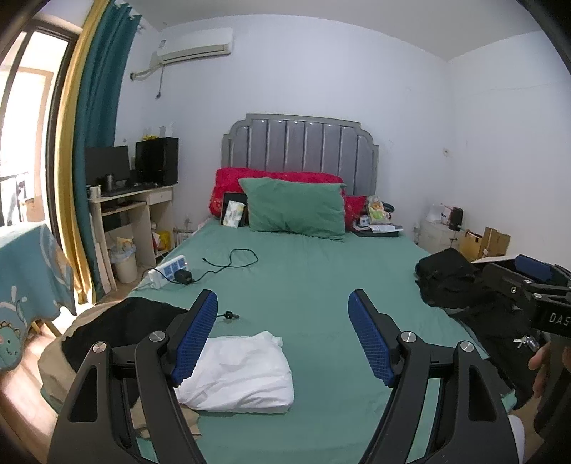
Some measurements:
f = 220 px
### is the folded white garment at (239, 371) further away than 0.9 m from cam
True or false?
False.

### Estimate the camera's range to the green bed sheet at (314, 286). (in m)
0.80 m from the camera.

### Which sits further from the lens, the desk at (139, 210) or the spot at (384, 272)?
Probably the desk at (139, 210).

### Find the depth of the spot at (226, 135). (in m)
About 1.79 m from the camera.

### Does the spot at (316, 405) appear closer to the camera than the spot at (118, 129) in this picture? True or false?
True.

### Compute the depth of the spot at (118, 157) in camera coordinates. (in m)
It's roughly 1.37 m from the lens.

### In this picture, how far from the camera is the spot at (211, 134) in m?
Estimated at 1.81 m.

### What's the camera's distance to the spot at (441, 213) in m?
It's 1.99 m away.

